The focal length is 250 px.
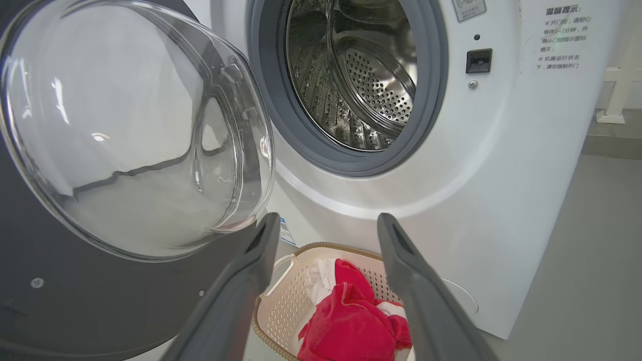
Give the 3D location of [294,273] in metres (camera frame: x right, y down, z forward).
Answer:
(-0.057, 0.202, 0.532)

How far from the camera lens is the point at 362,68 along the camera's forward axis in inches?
26.31

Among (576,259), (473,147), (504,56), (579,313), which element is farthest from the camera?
(576,259)

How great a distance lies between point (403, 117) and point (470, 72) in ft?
1.49

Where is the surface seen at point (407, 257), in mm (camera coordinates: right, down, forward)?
(27, 24, 76)

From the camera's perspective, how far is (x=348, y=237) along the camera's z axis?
1.704 ft

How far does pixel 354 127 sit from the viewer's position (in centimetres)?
71.2

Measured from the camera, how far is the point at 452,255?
0.37 metres

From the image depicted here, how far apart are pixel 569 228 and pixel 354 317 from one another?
0.59 m

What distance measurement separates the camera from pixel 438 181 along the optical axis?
0.34 m

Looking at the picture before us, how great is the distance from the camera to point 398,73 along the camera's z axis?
64.2 cm

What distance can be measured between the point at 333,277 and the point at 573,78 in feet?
1.53

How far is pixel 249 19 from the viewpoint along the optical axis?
1.260ft

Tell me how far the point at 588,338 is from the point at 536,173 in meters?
0.39

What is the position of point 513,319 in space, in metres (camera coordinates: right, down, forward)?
(0.295, 0.213, 0.364)

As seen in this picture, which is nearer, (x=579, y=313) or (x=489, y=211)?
(x=489, y=211)

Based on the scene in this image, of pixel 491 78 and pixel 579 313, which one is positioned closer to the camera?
pixel 491 78

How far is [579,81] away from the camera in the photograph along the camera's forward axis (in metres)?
0.19

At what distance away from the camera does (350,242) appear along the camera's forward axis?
526 millimetres

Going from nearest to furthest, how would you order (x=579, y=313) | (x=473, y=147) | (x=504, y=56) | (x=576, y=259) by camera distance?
(x=504, y=56) < (x=473, y=147) < (x=579, y=313) < (x=576, y=259)

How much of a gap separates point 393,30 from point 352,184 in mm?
407

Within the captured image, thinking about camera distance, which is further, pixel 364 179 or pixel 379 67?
pixel 379 67

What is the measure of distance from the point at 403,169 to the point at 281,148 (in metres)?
0.26
